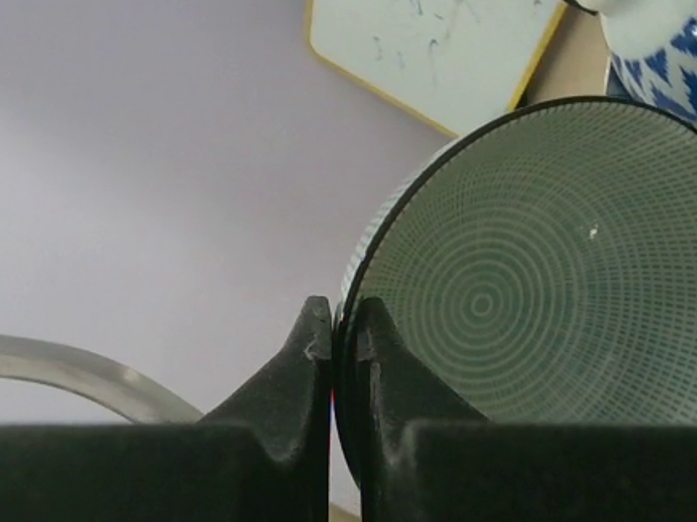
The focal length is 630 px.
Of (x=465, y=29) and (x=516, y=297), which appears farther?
(x=465, y=29)

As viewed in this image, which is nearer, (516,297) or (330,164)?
(516,297)

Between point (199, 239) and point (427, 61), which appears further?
point (199, 239)

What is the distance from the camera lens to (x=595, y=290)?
17.4cm

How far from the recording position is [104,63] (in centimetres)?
61.8

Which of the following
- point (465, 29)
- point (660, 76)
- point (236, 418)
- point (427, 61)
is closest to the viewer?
point (236, 418)

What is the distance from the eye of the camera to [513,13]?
45.7 cm

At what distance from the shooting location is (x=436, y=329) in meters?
0.167

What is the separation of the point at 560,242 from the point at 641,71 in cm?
4.7

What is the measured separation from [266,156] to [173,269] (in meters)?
0.148

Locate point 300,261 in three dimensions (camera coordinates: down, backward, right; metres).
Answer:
(0.000, -0.634, -0.048)

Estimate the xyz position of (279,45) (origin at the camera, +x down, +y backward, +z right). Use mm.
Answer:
(-214, -618, -68)

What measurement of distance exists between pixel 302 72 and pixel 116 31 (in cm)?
18.9

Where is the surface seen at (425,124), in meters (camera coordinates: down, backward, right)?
(-0.136, -0.622, 0.076)

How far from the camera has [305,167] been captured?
0.627 metres

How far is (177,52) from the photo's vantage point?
61.8 cm

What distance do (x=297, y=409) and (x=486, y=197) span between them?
0.089 metres

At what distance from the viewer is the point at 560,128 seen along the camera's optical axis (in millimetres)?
142

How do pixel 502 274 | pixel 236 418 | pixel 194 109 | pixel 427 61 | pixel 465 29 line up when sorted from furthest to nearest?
pixel 194 109 → pixel 427 61 → pixel 465 29 → pixel 502 274 → pixel 236 418

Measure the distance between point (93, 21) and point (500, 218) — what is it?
0.587 meters

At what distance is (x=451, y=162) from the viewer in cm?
14.0

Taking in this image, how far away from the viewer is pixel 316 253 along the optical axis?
2.078 ft

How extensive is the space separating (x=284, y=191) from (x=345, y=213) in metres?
0.065
